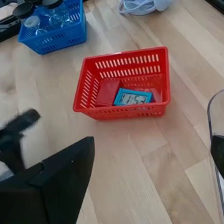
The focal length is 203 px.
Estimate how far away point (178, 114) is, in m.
0.336
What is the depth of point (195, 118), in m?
0.327
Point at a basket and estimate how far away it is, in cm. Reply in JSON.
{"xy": [124, 84], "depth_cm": 38.8}
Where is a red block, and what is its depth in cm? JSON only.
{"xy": [104, 93], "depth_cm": 37.4}
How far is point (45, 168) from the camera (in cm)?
7.0
